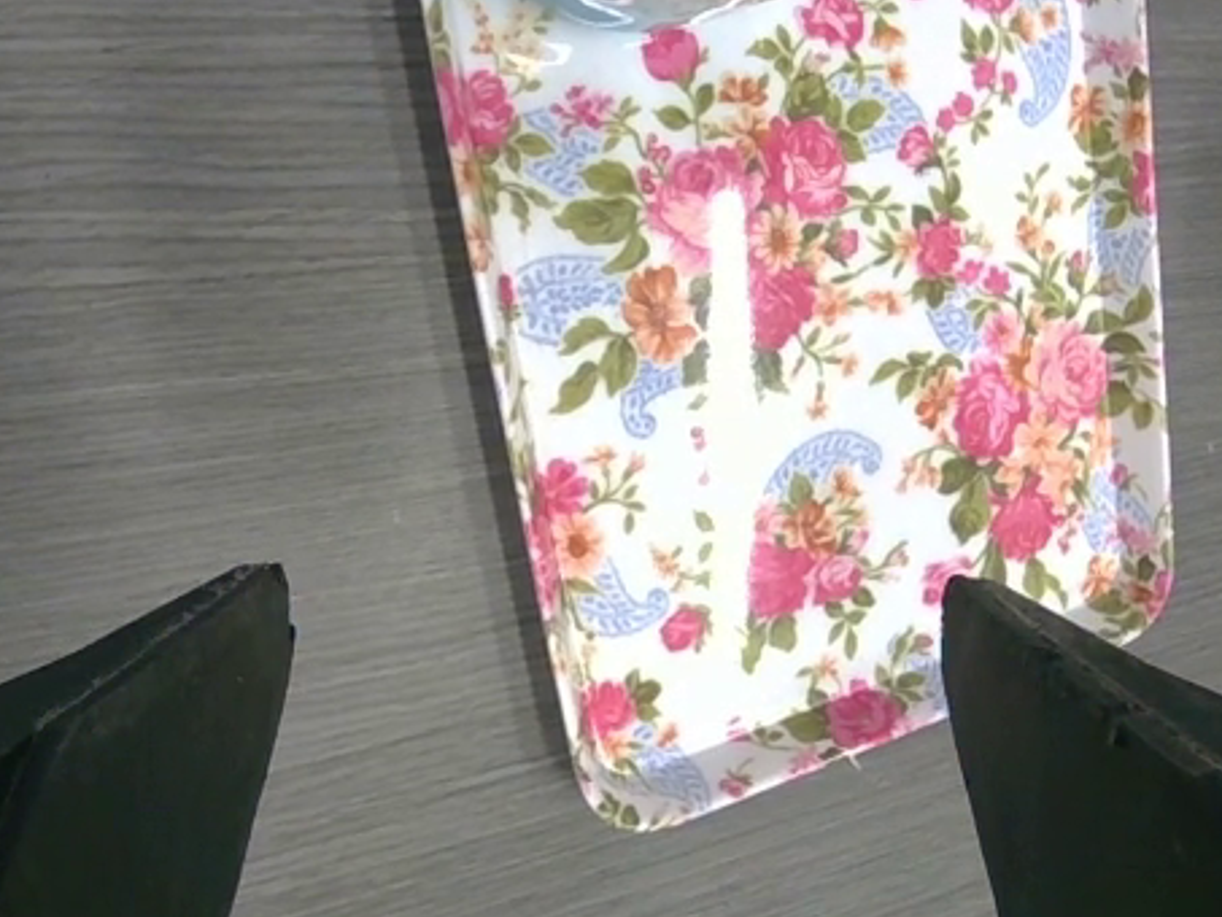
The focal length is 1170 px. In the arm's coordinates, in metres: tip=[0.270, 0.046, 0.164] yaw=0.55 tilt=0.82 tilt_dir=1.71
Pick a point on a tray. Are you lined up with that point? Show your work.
Tray: at (762, 505)
Spot straight below the gripper: (382, 447)
Offset right in the picture ≈ 0.107 m
Offset up in the picture ≈ -0.022 m
Picture right, in the arm's axes = (cos(yaw), sin(yaw)) = (cos(0.55), sin(0.55)) = (0.853, 0.523)
Picture up, in the arm's axes = (-sin(yaw), cos(yaw)) = (-0.523, 0.853)
Move = offset right · picture right + offset up · picture up = 0.107 · (0.853, 0.523) + (-0.022) · (-0.523, 0.853) = (0.103, 0.037) m
New position = tip + move = (0.270, 0.046) + (0.103, 0.037) = (0.373, 0.083) m
Distance to move = √(0.103² + 0.037²) = 0.109 m
Lined up (within 0.02 m)? 0.109 ≥ 0.02, so no
